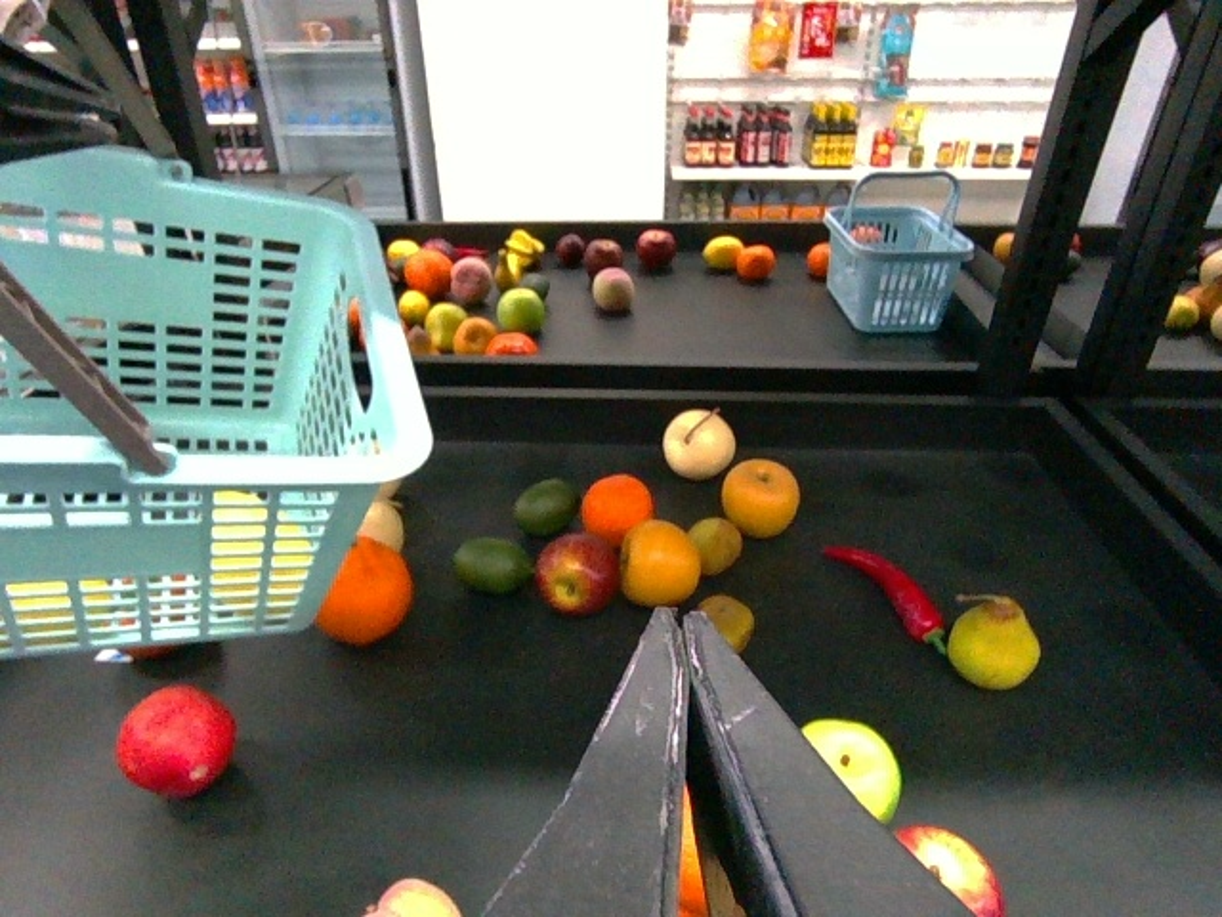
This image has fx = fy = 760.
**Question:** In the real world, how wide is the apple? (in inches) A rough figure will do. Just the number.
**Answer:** 3

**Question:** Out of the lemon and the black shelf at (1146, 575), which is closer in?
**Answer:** lemon

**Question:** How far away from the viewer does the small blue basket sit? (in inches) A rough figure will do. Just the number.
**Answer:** 53

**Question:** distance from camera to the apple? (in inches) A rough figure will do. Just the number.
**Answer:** 28

